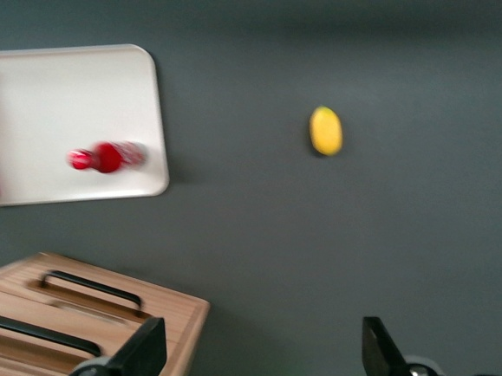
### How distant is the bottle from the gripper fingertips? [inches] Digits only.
16.6

